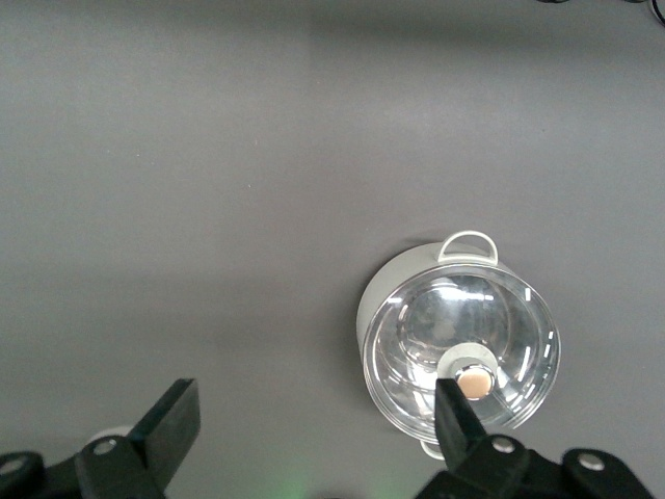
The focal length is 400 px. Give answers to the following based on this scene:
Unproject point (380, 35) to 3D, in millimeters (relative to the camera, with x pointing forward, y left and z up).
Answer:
(537, -61, 289)

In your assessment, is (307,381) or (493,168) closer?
(493,168)

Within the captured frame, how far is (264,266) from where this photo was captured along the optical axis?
1.985ft

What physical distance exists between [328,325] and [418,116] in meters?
0.334

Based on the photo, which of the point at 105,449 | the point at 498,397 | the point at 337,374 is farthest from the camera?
the point at 337,374

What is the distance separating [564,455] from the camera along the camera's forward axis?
0.098m

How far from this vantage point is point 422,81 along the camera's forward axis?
548 millimetres

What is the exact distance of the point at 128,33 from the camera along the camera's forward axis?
21.28 inches

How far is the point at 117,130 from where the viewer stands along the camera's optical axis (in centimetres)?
56.7

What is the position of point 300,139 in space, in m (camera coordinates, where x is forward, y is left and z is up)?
(0.566, 0.049, 0.157)

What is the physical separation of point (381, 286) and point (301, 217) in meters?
0.159

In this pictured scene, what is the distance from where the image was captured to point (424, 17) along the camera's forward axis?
53.1 cm

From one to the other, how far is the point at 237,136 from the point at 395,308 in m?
0.322

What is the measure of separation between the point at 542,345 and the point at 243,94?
0.522 meters

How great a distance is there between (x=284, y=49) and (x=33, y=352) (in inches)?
24.03

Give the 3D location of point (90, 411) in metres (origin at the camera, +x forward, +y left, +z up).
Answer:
(0.660, 0.405, -0.265)

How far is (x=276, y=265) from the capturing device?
1.984 feet

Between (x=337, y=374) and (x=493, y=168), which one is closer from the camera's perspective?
(x=493, y=168)

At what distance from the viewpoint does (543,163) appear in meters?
0.568

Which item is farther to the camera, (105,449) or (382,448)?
(382,448)

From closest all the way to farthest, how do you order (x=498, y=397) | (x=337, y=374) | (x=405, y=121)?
(x=498, y=397), (x=405, y=121), (x=337, y=374)

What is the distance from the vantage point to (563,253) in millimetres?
594

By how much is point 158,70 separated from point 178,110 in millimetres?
59
